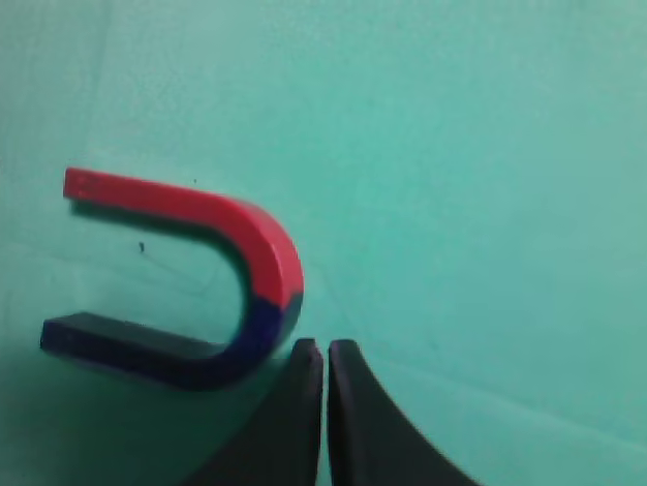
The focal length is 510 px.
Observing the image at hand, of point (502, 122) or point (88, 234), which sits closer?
point (502, 122)

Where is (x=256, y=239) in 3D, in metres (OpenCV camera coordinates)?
(-0.022, -0.001, 0.166)

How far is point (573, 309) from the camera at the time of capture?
0.531 ft

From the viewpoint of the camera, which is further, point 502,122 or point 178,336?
point 178,336

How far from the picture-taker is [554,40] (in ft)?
0.522

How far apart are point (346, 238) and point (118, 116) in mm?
103

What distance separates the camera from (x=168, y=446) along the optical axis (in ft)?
0.640

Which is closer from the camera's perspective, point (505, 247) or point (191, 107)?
point (505, 247)

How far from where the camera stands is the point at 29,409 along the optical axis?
0.687ft

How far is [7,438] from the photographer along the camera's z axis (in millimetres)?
212

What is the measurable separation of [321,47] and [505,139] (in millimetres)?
71

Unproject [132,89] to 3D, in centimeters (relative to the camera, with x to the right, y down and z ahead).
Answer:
(-7.4, -6.0, 19.7)

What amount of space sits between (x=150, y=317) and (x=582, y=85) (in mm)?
169

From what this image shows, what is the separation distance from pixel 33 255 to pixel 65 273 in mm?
17

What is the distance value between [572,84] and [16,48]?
0.214 m

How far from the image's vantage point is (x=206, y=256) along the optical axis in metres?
0.187

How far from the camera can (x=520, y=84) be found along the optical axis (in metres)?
0.162

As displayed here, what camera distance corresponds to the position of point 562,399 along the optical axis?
16.4 centimetres

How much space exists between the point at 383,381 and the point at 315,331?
0.096ft

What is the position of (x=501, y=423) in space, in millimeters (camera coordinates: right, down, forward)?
(58, 59, 169)

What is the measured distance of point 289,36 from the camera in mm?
181
